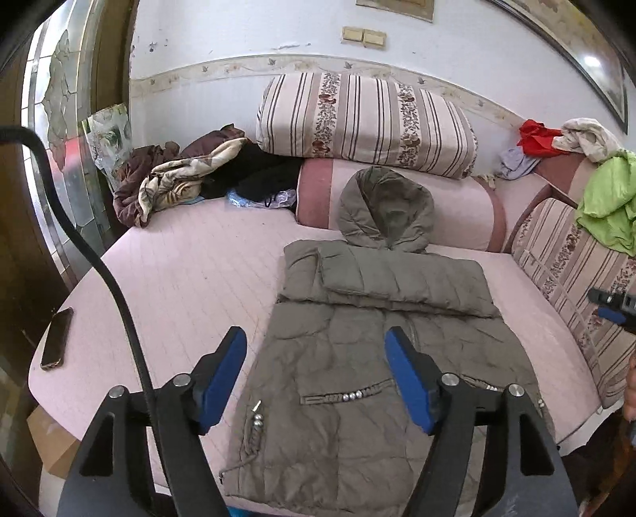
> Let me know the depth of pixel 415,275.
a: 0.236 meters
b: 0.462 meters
b: 0.462 meters
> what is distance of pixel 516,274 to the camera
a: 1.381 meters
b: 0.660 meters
b: 0.660 meters
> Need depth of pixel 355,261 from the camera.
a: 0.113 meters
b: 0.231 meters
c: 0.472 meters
c: 0.472 meters
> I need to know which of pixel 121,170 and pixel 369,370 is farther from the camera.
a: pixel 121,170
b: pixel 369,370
a: pixel 121,170
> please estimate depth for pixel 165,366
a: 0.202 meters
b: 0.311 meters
b: 0.311 meters
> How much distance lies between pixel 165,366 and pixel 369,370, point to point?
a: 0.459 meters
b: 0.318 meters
b: 0.318 meters
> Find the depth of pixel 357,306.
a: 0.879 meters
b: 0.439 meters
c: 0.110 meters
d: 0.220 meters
b: 0.439 meters
